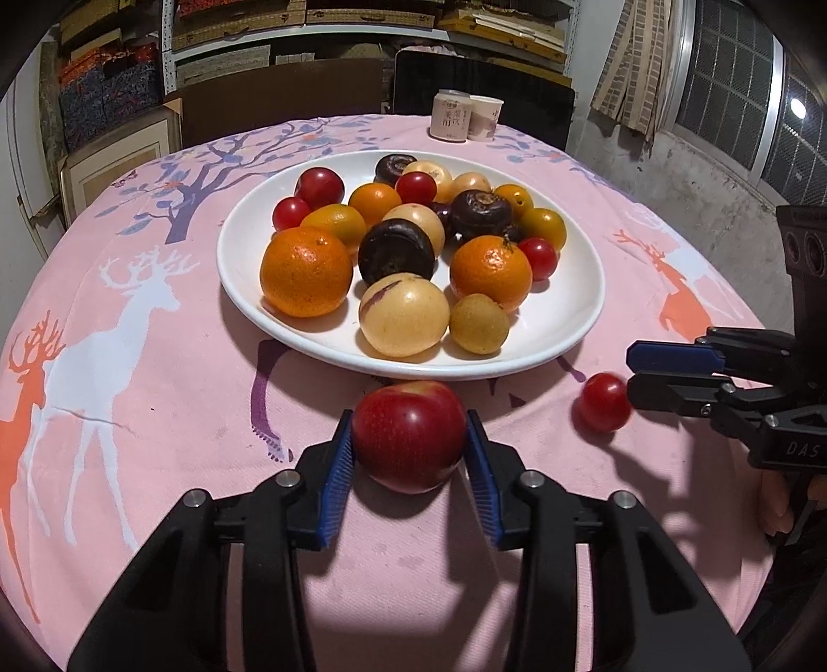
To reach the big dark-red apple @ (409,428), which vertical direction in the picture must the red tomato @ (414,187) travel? Down.
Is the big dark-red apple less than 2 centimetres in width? No.
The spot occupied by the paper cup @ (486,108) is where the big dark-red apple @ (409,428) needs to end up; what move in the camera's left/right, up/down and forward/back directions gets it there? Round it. Right 13 centimetres, up 42 centimetres, forward 34 centimetres.
